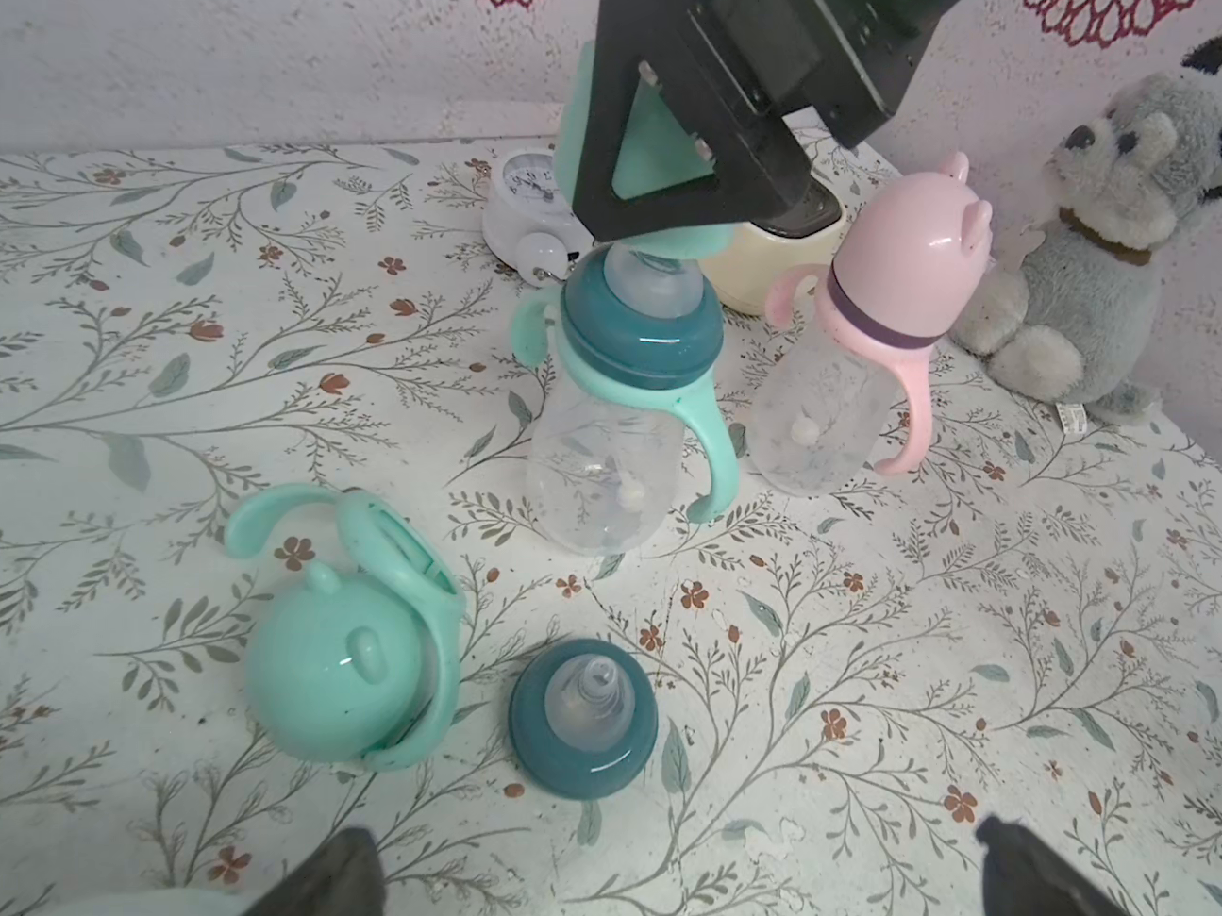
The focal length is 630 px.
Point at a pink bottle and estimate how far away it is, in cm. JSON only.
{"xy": [903, 274], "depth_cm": 29.3}
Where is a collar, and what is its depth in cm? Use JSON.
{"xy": [1116, 251], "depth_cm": 48.2}
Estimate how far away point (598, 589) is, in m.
0.329
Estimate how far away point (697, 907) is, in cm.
26.2
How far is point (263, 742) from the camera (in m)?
0.250
